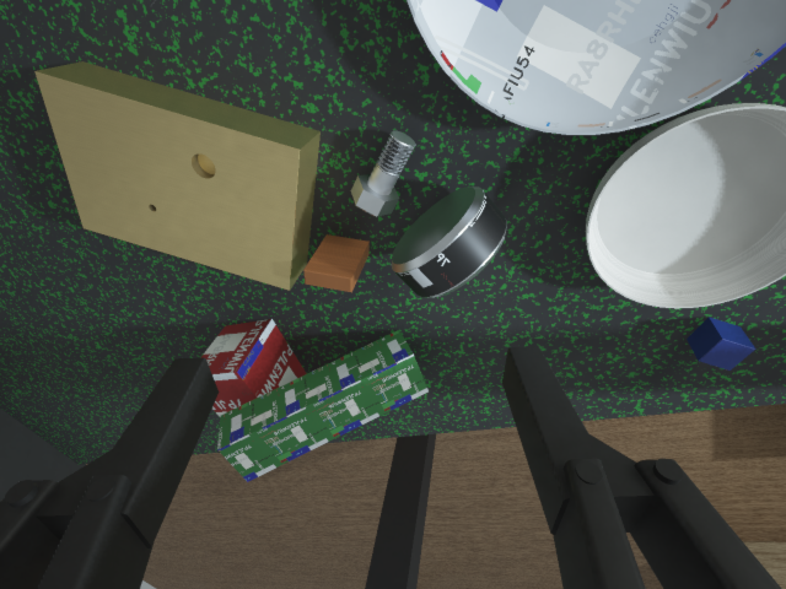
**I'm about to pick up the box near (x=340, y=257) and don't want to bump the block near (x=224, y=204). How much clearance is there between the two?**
0.016 meters.

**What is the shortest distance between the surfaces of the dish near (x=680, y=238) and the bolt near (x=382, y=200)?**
0.127 meters.

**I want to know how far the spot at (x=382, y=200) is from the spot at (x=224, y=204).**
0.124 meters.

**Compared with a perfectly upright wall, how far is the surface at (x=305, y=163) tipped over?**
0°.

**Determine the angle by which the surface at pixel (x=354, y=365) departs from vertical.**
0°.

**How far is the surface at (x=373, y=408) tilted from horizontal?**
30°.

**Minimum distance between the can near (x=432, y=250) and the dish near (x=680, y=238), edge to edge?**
0.055 meters.

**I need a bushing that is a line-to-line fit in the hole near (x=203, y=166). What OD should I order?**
0.019 meters.

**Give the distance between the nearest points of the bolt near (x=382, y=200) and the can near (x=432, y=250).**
0.019 meters.

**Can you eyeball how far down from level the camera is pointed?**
51°.

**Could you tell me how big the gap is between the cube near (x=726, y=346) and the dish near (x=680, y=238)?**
0.042 meters.

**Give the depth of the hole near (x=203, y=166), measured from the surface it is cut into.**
0.008 meters.

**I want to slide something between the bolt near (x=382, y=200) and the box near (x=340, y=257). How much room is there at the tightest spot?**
0.041 meters.

